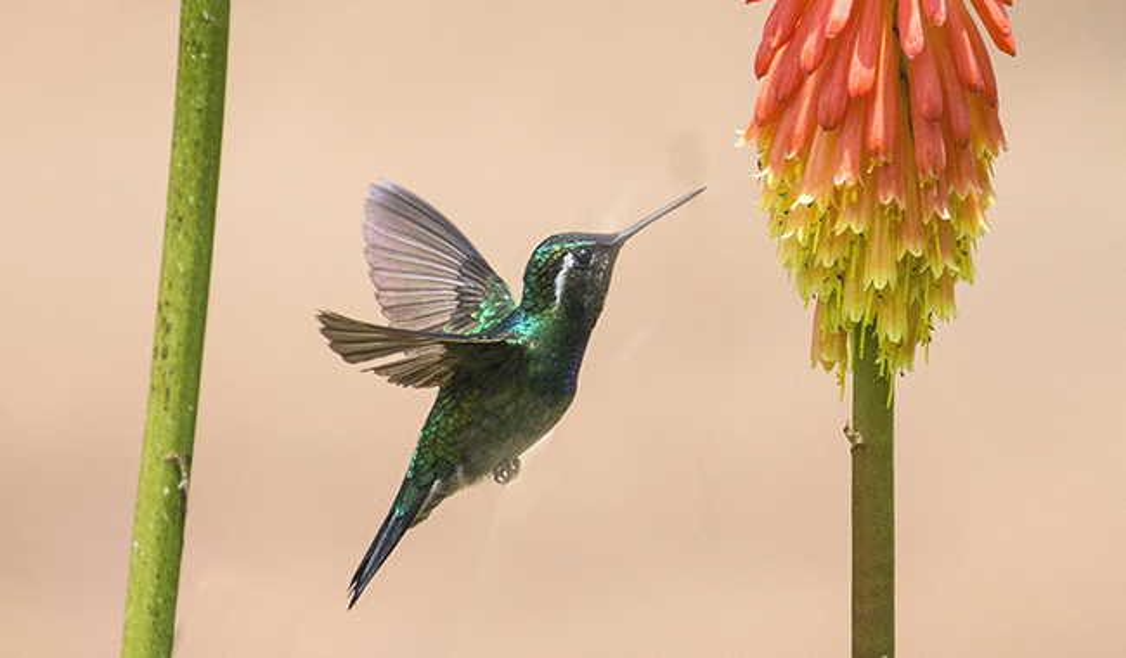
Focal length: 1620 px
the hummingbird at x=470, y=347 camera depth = 32.1cm
